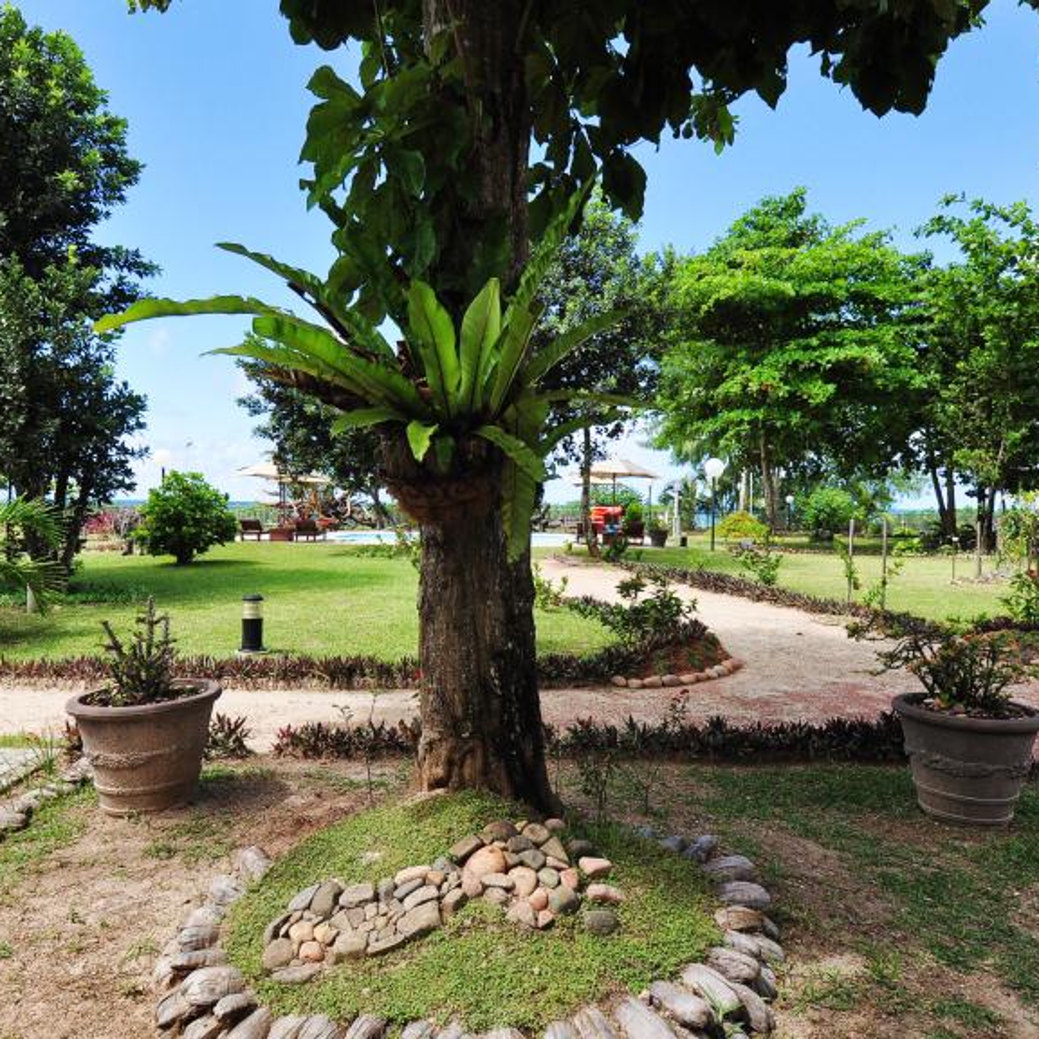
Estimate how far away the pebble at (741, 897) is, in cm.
264.1
